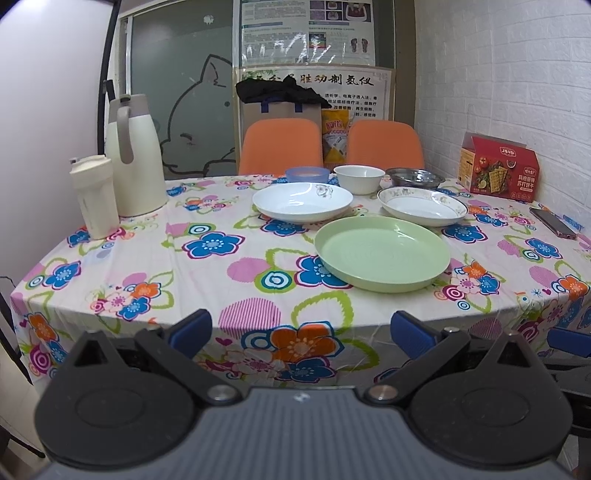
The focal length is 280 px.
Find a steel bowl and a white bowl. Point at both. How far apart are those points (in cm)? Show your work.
Steel bowl: at (399, 179), depth ≈ 56.2 cm
White bowl: at (302, 202), depth ≈ 53.2 cm
Offset in the image plane ≈ 21.7 cm
Depth offset = 56.2 - 53.2 = 3.0 cm
Total distance = √(offset in the image plane² + depth offset²) = √(21.7² + 3.0²) = 21.9 cm
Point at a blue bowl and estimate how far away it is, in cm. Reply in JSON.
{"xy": [292, 175], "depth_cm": 57.8}
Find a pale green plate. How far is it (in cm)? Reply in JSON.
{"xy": [378, 254], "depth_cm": 36.3}
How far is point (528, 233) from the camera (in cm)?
42.0
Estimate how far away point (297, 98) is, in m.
1.279
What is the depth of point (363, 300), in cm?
27.9
